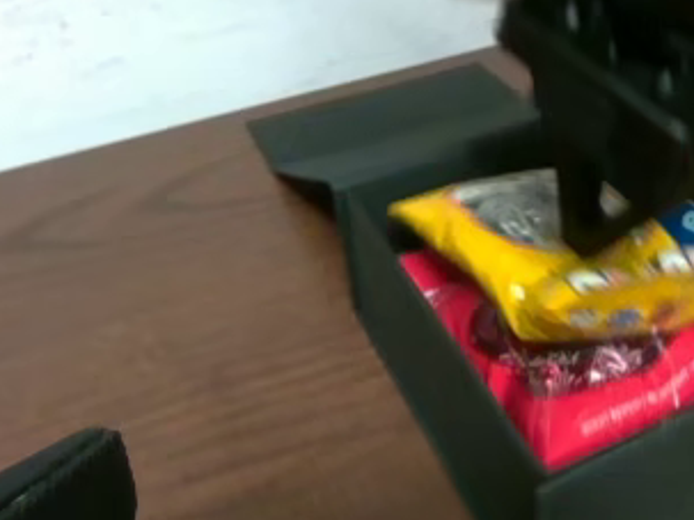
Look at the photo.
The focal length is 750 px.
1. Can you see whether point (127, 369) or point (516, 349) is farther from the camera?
Point (127, 369) is more distant.
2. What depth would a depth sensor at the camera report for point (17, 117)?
Somewhere near 0.575 m.
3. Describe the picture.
A black gripper is at a dark open box holding a yellow packet on top of a red one, on a brown wood-grain surface.
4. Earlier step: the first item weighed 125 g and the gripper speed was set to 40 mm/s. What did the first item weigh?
125 g
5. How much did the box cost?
I can't tell the box's price from a photo.
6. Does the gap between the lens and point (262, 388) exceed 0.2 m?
yes
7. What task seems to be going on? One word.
Packing
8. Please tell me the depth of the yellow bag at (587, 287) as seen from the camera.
It's roughly 0.259 m from the lens.
